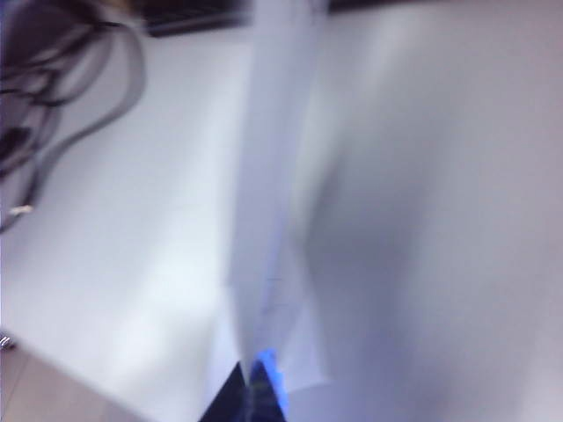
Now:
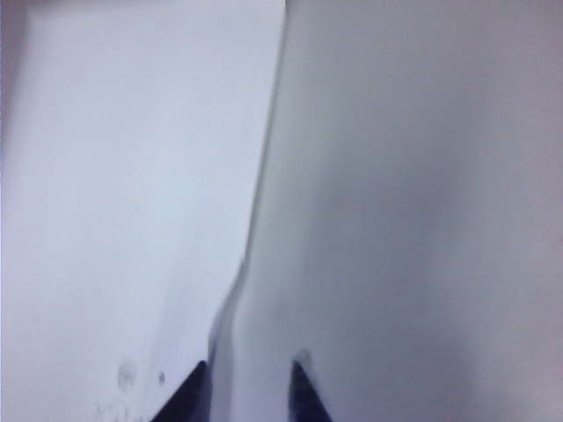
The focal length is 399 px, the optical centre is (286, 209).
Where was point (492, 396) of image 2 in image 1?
out of view
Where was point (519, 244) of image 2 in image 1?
out of view
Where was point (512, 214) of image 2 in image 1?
out of view
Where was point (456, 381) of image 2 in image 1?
out of view
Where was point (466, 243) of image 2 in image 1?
out of view
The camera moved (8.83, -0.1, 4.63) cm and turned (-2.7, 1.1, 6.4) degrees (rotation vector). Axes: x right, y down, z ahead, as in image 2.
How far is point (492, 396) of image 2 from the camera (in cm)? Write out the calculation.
Match in image 1: out of view, so can't triangulate
Estimated depth ≈ 15.0 cm
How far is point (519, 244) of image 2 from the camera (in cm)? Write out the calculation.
Match in image 1: out of view, so can't triangulate
Estimated depth ≈ 15.4 cm
